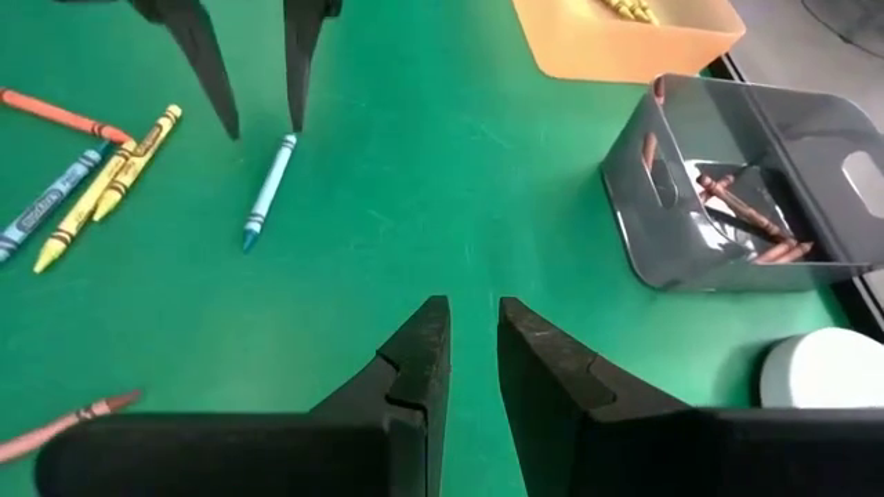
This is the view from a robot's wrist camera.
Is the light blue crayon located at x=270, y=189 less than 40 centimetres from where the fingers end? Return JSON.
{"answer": true}
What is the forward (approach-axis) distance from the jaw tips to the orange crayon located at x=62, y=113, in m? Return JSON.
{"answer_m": 0.188}
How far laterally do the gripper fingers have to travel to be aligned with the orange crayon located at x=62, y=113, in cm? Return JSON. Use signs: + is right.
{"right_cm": -24.2}
